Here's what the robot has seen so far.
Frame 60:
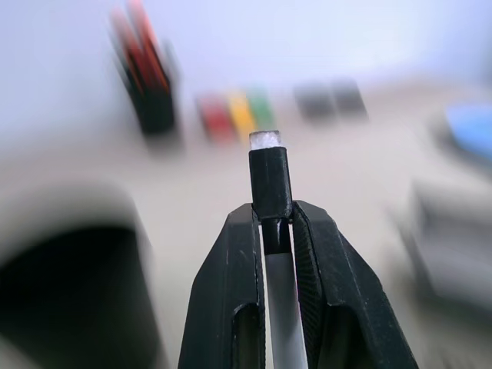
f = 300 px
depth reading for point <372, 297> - 6.1 centimeters.
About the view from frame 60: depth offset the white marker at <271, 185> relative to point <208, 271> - 3.3 centimeters.
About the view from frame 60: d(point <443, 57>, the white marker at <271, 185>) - 95.4 centimeters.
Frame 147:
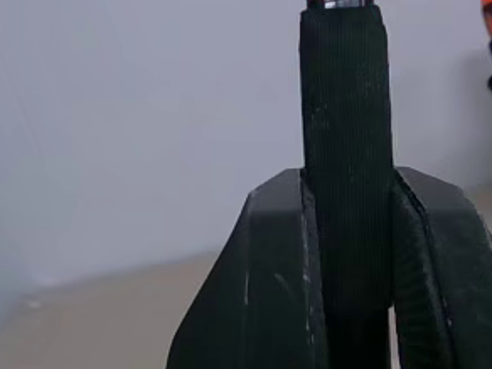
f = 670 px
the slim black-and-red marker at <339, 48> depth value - 9.2 centimeters.
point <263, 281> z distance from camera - 7.0 centimeters.
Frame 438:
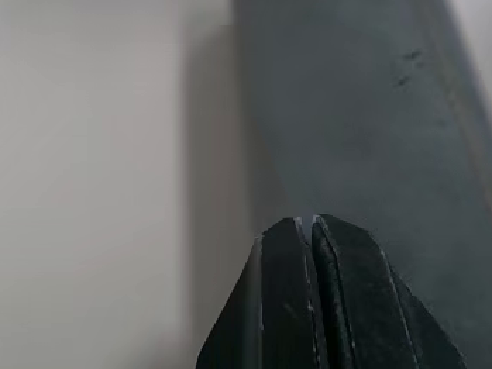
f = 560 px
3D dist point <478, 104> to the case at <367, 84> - 2.3 centimeters.
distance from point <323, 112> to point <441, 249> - 3.7 centimeters.
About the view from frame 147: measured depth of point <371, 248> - 8.9 centimeters.
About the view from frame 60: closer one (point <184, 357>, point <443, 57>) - Point <184, 357>.
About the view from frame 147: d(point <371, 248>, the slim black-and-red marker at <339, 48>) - 2.8 centimeters.
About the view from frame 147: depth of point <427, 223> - 7.9 centimeters.
